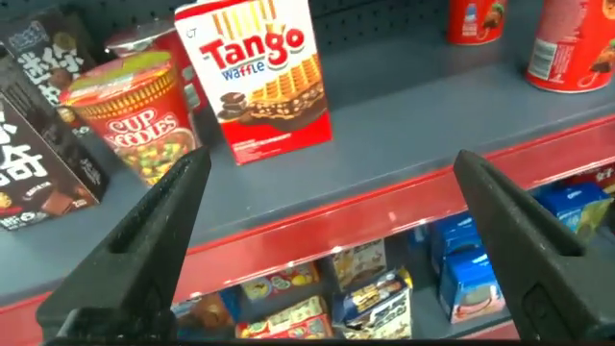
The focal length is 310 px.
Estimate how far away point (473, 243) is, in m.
0.528
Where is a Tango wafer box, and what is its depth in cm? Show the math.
Pixel: (264, 78)
Endpoints: (203, 87), (318, 56)
Span in pixels = sqrt((318 - 203)^2 + (87 - 56)^2) = 119 px
Physical span ≈ 9.8 cm
Distance = focal length * physical span / span in pixels = 310 * 9.8 / 119 = 25.5 cm
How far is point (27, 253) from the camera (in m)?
0.275
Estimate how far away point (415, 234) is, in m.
0.674
